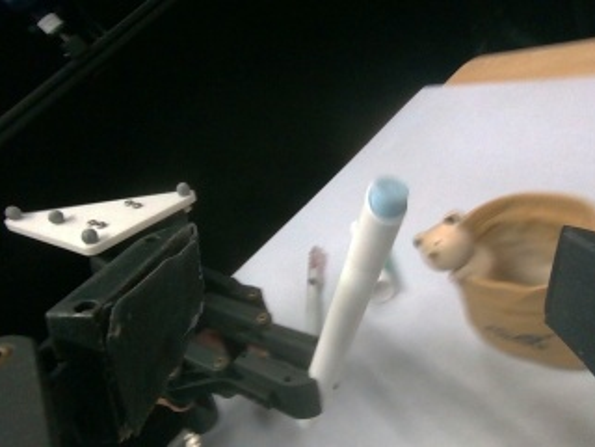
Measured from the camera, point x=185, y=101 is 107.6 cm away.
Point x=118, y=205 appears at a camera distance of 21.3 cm.
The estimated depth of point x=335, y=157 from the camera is 126.9 cm.
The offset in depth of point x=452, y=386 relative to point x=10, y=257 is -76.3 cm.
